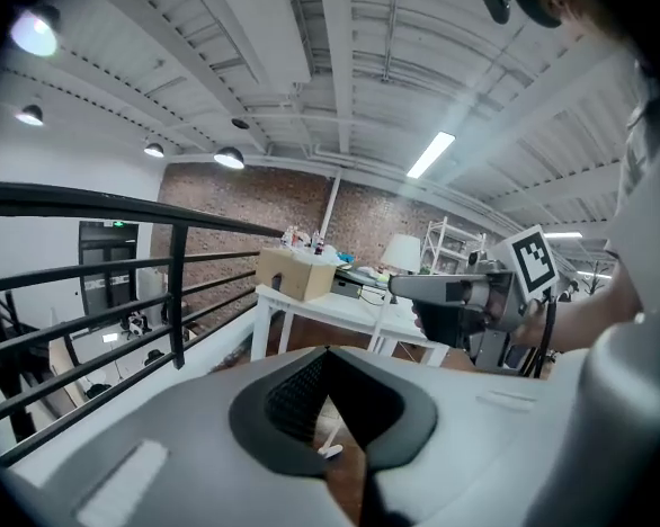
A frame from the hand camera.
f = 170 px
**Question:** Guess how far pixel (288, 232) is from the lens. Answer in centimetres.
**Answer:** It's 146.7 cm away.

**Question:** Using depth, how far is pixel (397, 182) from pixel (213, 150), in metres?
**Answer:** I get 4.957 m.

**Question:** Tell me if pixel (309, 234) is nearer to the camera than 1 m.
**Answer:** no

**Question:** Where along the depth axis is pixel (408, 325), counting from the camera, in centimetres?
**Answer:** Estimated at 61.5 cm.

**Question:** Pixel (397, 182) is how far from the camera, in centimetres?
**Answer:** Approximately 331.4 cm.

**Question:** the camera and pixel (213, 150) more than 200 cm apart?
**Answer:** yes

